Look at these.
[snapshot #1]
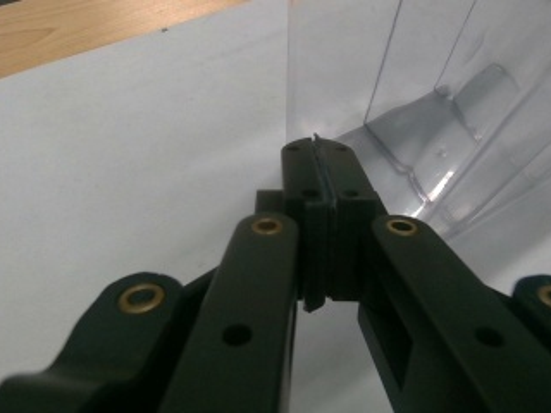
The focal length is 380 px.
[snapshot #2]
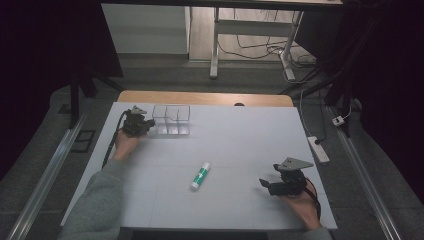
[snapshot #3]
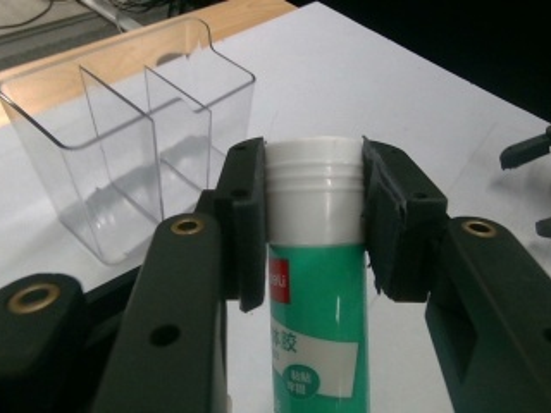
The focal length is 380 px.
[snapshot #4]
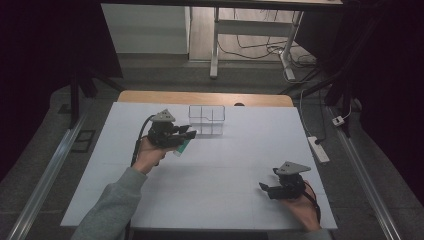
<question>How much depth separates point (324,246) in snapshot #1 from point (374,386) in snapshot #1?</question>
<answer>2.3 centimetres</answer>
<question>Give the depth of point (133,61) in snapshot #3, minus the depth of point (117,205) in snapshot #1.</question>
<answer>8.5 centimetres</answer>
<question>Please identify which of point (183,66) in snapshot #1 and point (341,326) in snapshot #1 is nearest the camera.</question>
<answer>point (341,326) in snapshot #1</answer>
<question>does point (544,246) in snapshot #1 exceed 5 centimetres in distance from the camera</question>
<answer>yep</answer>
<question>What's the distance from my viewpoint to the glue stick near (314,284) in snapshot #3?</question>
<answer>9.8 centimetres</answer>
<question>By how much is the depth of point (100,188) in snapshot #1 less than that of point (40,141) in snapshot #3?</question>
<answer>2.7 centimetres</answer>
